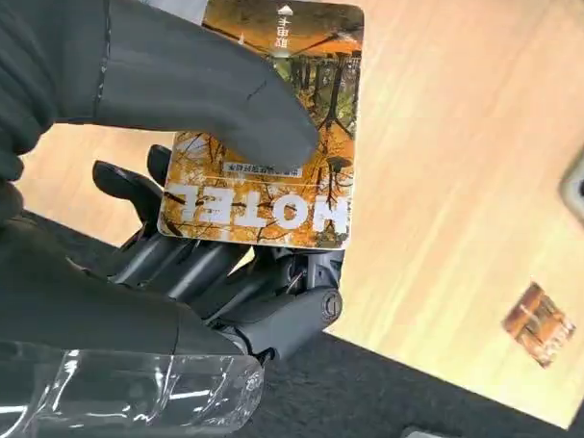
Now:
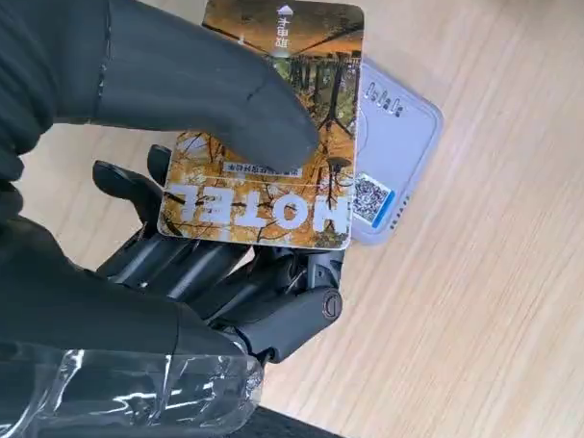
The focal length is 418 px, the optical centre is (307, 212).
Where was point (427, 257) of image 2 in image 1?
hidden
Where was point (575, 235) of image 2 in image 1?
[472, 147]
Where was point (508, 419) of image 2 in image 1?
[412, 298]
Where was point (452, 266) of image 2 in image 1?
[367, 167]
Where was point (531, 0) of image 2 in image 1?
out of view
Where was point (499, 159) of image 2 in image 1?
[408, 76]
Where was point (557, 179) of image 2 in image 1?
[458, 97]
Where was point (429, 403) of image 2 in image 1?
[346, 283]
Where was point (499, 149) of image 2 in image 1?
[408, 68]
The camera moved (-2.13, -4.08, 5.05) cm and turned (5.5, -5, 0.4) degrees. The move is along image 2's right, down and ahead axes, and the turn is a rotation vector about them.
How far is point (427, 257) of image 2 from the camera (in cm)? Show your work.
Match in image 1: hidden, so can't triangulate
Depth ≈ 27.6 cm
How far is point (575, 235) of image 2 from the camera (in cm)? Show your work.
Match in image 1: (472, 147)
Lens distortion: small
Without the rotation = (472, 147) rotated by (-5.5, 5, -0.4) degrees = (513, 185)
Disparity in x = 513 - 575 = -62 px
Pixels from centre = 513 - 307 = 206 px
Depth = (focal length × move right - pixels from centre × move ahead) / disparity = (418 × (-2.13) - 206 × 5.05) / (-62) = (-890.34 - 1040.3) / (-62) = -1930.64 / (-62) = 31.1 cm
